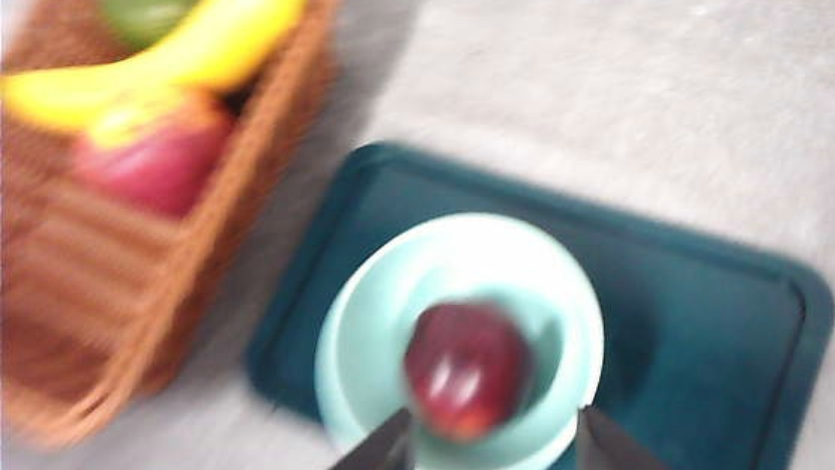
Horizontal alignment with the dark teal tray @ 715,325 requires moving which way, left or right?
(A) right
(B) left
(A) right

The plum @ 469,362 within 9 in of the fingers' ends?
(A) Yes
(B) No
(A) Yes

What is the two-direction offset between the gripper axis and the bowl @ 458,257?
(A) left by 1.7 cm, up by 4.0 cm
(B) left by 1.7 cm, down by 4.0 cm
(B) left by 1.7 cm, down by 4.0 cm

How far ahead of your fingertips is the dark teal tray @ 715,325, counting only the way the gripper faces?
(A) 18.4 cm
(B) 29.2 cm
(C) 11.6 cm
(A) 18.4 cm

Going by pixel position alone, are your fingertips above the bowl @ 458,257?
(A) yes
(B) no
(B) no

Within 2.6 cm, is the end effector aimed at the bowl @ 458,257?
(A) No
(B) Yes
(A) No

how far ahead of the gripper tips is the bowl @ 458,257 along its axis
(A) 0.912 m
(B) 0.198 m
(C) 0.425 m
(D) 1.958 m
(B) 0.198 m

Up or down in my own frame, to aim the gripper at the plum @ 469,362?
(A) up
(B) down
(B) down

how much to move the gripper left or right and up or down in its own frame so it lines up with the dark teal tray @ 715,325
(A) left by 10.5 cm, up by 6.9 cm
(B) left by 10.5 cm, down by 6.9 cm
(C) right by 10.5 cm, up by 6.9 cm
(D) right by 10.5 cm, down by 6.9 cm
(D) right by 10.5 cm, down by 6.9 cm

